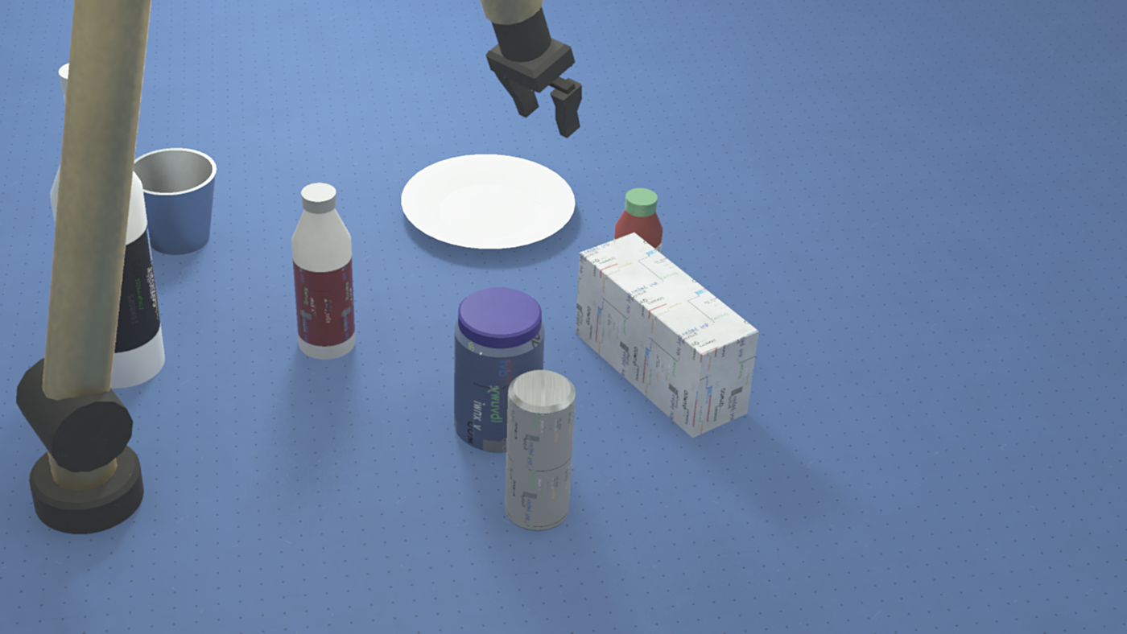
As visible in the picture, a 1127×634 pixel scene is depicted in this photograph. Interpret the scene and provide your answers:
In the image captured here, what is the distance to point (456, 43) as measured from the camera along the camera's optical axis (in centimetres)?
203.6

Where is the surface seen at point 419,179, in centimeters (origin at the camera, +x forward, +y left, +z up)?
(174.9, 15.3, 14.7)

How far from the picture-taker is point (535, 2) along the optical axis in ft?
4.40

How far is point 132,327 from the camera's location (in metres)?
1.44

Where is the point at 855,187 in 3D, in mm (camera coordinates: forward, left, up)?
(1804, -321, 143)

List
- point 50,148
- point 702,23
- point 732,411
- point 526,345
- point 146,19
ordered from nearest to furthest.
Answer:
point 146,19 → point 526,345 → point 732,411 → point 50,148 → point 702,23

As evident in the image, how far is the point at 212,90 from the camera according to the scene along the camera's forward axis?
6.285 feet

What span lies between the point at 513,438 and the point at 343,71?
2.639 ft

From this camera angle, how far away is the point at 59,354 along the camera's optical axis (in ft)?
4.10

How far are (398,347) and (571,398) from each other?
0.998 ft

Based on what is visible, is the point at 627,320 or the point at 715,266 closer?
the point at 627,320

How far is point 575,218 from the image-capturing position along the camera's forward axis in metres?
1.73

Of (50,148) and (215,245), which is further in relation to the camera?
(50,148)

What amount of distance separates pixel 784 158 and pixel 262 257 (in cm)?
59.8

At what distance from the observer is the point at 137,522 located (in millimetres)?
1341

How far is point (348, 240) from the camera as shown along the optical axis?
4.819 ft

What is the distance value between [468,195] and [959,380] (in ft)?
1.81
